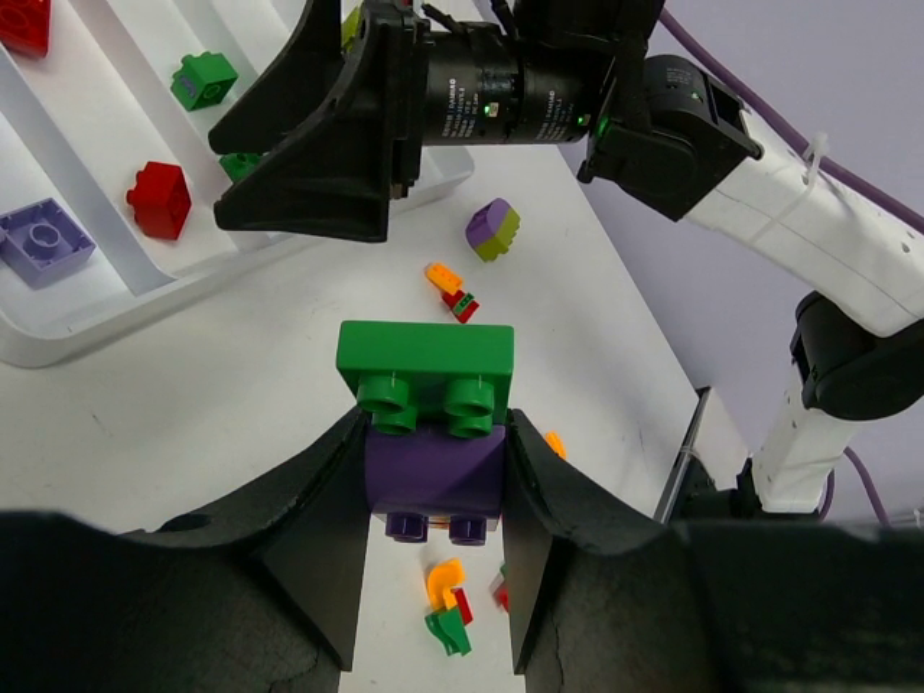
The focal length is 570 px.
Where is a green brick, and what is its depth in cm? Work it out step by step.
Location: (409, 371)
Endpoints: (343, 377), (511, 382)
Apparent span = sqrt((511 - 343)**2 + (382 - 377)**2) = 168 px
True span ~ 3.0 cm
Depth = focal length * true span / apparent span = 570 * 3.0 / 168 = 10.2 cm
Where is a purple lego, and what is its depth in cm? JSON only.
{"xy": [46, 246], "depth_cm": 28.0}
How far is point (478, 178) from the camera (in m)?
0.653
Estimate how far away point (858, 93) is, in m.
0.676
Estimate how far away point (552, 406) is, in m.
0.591
